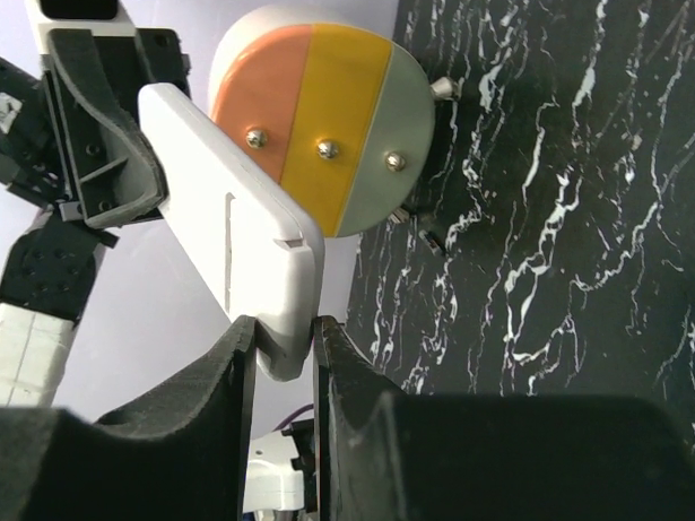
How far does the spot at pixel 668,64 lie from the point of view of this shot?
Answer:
31.9 centimetres
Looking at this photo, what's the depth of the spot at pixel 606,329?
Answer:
34.3 centimetres
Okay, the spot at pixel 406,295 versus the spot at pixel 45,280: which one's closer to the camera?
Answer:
the spot at pixel 45,280
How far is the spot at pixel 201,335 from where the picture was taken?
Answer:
73.8 centimetres
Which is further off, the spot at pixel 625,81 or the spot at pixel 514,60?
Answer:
the spot at pixel 514,60
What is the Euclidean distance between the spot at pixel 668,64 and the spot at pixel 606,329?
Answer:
17.1 centimetres
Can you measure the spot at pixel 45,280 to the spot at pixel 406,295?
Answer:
40.0 centimetres
